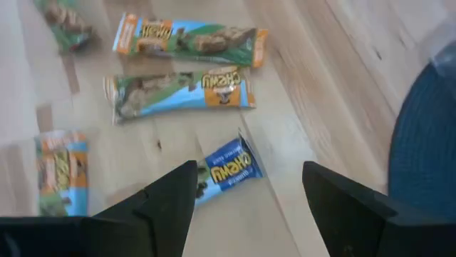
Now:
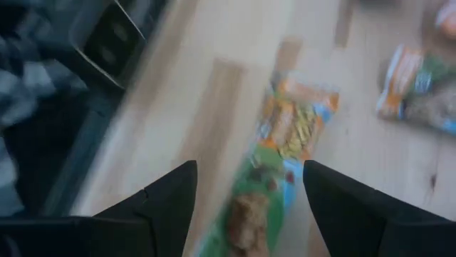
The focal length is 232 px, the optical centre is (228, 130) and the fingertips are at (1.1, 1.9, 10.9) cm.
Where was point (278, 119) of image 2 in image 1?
[46, 171]
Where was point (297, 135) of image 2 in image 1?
[61, 173]
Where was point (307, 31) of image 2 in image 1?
[49, 94]
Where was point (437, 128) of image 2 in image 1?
[139, 116]
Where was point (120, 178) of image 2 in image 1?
out of view
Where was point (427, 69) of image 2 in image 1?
[121, 86]
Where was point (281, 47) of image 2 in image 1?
[37, 115]
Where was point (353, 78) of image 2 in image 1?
[93, 110]
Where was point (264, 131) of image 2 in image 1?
[41, 183]
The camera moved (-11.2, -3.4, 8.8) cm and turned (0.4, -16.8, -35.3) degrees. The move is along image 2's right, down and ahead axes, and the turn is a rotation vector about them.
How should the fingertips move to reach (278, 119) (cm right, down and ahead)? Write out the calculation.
Match in image 1: (46, 171)
Lens distortion: small
Corrected for the turn = (46, 171) rotated by (-0.4, 16.8, 35.3) degrees = (142, 89)
Disparity in x = 142 - 278 = -136 px
Pixels from centre = 142 - 228 = -86 px
Depth = (focal length · move right - pixels from centre · move ahead) / disparity = (232 · (-11.2) - (-86) · 8.8) / (-136) = (-2598.4 - (-756.8)) / (-136) = -1841.6 / (-136) = 13.5 cm
Right of the camera = (x - centre x) · depth / focal length = (278 - 228) · 13.5 / 232 = 2.9 cm
Down from the camera = (y - centre y) · depth / focal length = (119 - 130) · 13.5 / 232 = -0.6 cm
Offset = (right, down, depth) - fingertips = (2.9, -0.6, 13.5) - (1.1, 1.9, 10.9) = (1.8, -2.5, 2.6) cm
Is that point where the fingertips would close? no
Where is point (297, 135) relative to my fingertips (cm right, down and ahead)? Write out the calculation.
Match in image 1: (61, 173)
Lens distortion: small
Corrected for the turn = (61, 173) rotated by (-0.4, 16.8, 35.3) degrees = (150, 97)
Disparity in x = 150 - 297 = -147 px
Pixels from centre = 150 - 228 = -78 px
Depth = (focal length · move right - pixels from centre · move ahead) / disparity = (232 · (-11.2) - (-78) · 8.8) / (-147) = (-2598.4 - (-686.4)) / (-147) = -1912 / (-147) = 13.0 cm
Right of the camera = (x - centre x) · depth / focal length = (297 - 228) · 13.0 / 232 = 3.9 cm
Down from the camera = (y - centre y) · depth / focal length = (135 - 130) · 13.0 / 232 = 0.3 cm
Offset = (right, down, depth) - fingertips = (3.9, 0.3, 13.0) - (1.1, 1.9, 10.9) = (2.8, -1.6, 2.1) cm
Is that point where the fingertips would close? no
